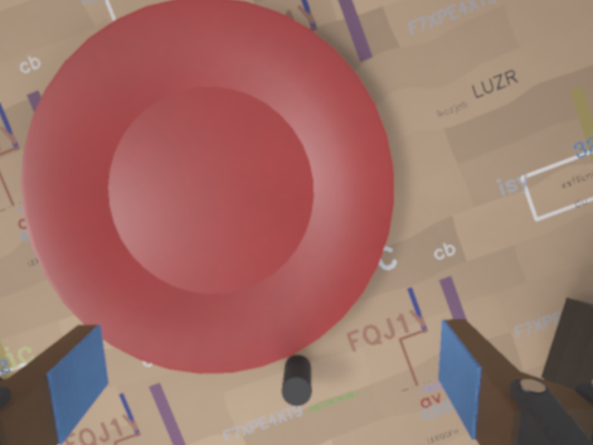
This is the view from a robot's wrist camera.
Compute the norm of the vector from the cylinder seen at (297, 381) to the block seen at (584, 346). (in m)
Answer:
Roughly 0.193 m.
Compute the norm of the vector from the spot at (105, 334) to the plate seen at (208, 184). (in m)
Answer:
Roughly 0.130 m.
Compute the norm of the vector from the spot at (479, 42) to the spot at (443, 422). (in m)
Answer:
Roughly 0.281 m.
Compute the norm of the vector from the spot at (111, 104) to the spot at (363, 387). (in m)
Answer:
Roughly 0.277 m.
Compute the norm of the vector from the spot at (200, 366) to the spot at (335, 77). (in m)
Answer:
Roughly 0.223 m.
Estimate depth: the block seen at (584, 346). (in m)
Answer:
Looks like 0.277 m.
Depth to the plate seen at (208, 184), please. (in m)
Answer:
Depth: 0.304 m.
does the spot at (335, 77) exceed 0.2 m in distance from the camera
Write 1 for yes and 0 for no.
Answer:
1
